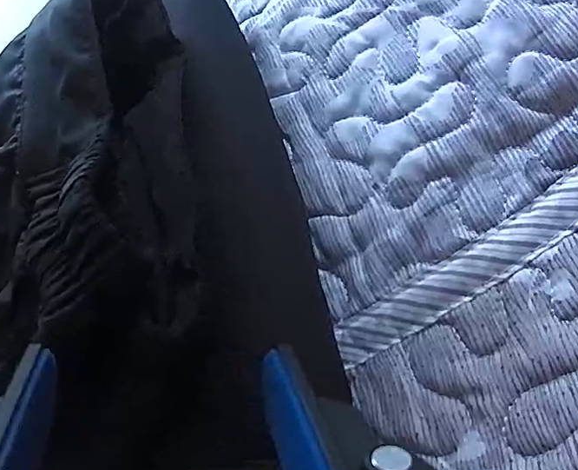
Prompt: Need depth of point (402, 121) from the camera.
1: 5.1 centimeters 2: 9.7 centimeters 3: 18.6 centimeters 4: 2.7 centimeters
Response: 3

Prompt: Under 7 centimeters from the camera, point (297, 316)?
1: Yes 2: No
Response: 2

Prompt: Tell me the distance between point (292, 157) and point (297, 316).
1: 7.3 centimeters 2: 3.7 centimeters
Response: 1

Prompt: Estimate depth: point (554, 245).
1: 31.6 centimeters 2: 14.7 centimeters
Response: 2

